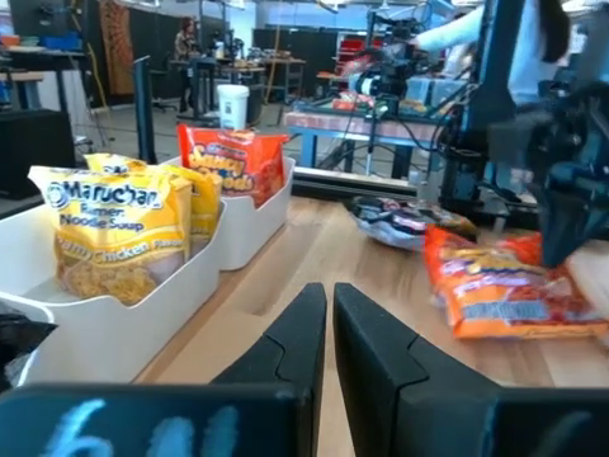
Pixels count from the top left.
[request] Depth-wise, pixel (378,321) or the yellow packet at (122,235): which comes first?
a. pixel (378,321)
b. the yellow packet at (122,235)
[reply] a
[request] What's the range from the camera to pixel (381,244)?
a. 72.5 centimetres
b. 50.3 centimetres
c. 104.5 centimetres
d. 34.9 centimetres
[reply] b
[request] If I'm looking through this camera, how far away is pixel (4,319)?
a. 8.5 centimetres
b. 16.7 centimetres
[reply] b
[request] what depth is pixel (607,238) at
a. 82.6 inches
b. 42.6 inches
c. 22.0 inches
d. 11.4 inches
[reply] c
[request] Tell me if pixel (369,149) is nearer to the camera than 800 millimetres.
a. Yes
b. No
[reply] b
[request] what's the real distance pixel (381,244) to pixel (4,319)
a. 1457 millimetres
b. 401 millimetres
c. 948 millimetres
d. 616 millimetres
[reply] b
